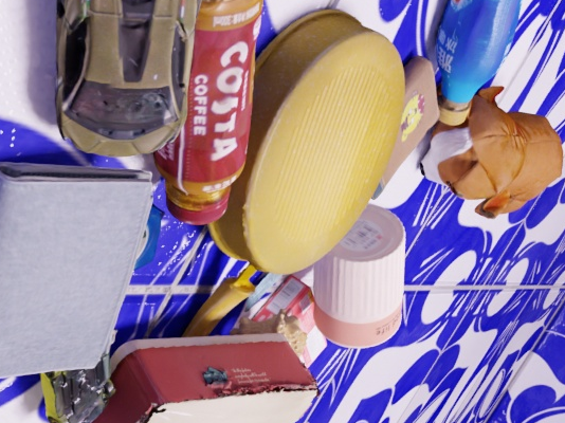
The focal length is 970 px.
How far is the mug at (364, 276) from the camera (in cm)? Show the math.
Edge pixels: (367, 205), (362, 348)
Real size: about 12.9 cm
Size in the image = sqrt((367 - 362)^2 + (348 - 205)^2) = 143 px
Depth = focal length * real size / size in the image = 970 * 12.9 / 143 = 87.5 cm
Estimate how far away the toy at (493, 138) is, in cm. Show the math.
Edge pixels: (437, 123), (539, 195)
Real size: about 12.9 cm
Size in the image = sqrt((539 - 437)^2 + (195 - 123)^2) = 125 px
Depth = focal length * real size / size in the image = 970 * 12.9 / 125 = 100.1 cm
